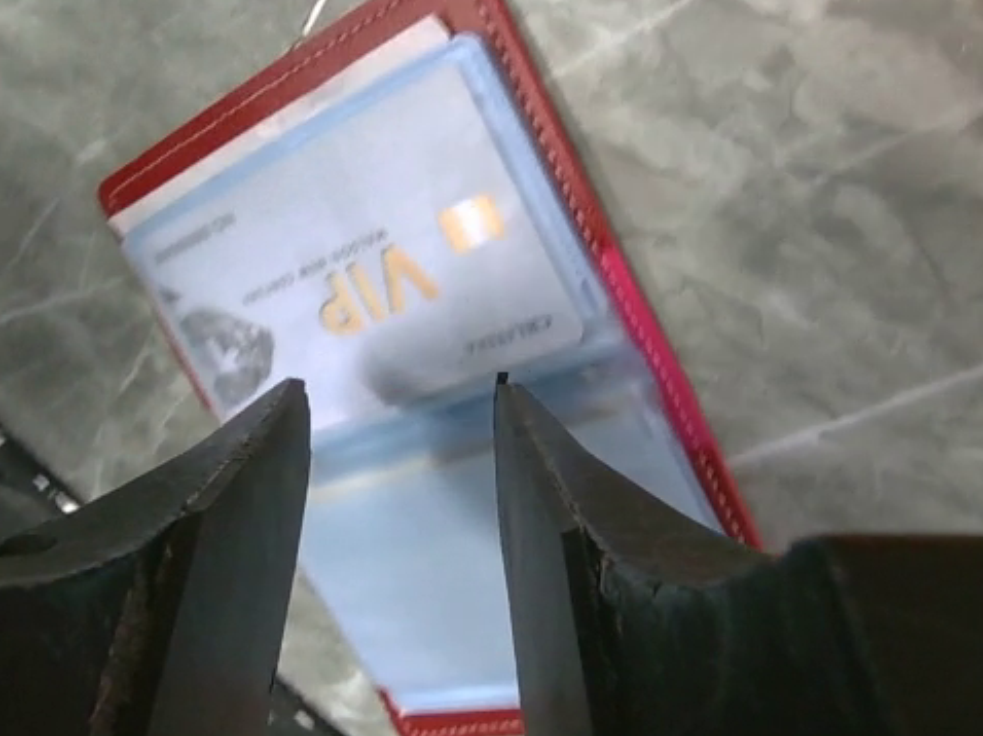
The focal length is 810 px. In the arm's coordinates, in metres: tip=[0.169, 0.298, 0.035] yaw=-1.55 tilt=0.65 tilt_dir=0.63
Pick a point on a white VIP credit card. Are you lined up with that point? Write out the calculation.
White VIP credit card: at (365, 260)
Where the gripper would land if lowered vertically: (430, 372)
Gap right in the image ≈ -0.013 m
Gap up in the image ≈ 0.022 m
Image right, in the arm's axes = (cos(yaw), sin(yaw)) = (cos(-1.55), sin(-1.55)) = (0.021, -1.000)
Image up, in the arm's axes = (-sin(yaw), cos(yaw)) = (1.000, 0.021)
Move = gap right · image right + gap up · image up = -0.013 · (0.021, -1.000) + 0.022 · (1.000, 0.021) = (0.022, 0.013) m
Target = tip + move = (0.169, 0.298) + (0.022, 0.013) = (0.191, 0.311) m
Distance to move = √(0.022² + 0.013²) = 0.026 m
Lined up (within 0.02 m)? 0.026 ≥ 0.02, so no
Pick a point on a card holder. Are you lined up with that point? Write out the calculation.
Card holder: at (402, 541)
Where the gripper would land if lowered vertically: (430, 372)
Gap right in the image ≈ -0.007 m
Gap up in the image ≈ -0.044 m
Image right, in the arm's axes = (cos(yaw), sin(yaw)) = (cos(-1.55), sin(-1.55)) = (0.021, -1.000)
Image up, in the arm's axes = (-sin(yaw), cos(yaw)) = (1.000, 0.021)
Move = gap right · image right + gap up · image up = -0.007 · (0.021, -1.000) + (-0.044) · (1.000, 0.021) = (-0.044, 0.006) m
Target = tip + move = (0.169, 0.298) + (-0.044, 0.006) = (0.125, 0.304) m
Distance to move = √((-0.044)² + 0.006²) = 0.044 m
Lined up (within 0.02 m)? 0.044 ≥ 0.02, so no
